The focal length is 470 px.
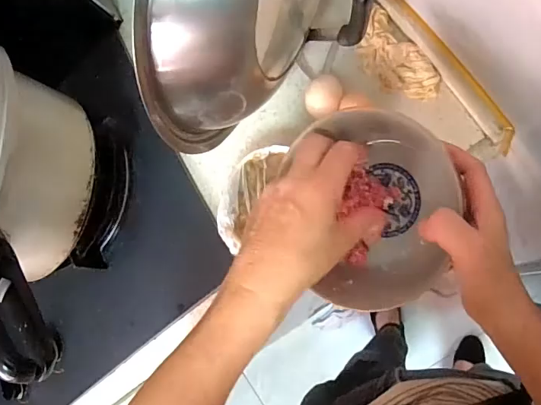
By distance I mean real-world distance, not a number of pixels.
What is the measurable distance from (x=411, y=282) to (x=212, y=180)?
0.946 ft

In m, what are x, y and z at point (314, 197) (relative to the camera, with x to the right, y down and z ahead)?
(0.029, -0.003, 0.311)

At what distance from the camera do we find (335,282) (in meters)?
0.371

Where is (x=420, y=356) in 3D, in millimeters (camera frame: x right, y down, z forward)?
(395, 415, 1164)

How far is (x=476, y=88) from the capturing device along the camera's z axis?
16.99 inches

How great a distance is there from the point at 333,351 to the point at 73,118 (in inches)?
38.31

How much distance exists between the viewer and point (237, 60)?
37.4 cm

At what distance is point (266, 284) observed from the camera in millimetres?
294

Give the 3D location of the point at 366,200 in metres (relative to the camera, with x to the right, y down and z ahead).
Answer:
(0.078, -0.002, 0.378)

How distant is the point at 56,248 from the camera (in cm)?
48.5

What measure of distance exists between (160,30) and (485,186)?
10.12 inches

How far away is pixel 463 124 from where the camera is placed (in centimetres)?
47.1

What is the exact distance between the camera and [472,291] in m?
0.284

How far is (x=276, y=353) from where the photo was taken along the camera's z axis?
1.307 meters

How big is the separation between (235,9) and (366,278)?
237 millimetres

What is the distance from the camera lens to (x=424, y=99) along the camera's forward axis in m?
0.485
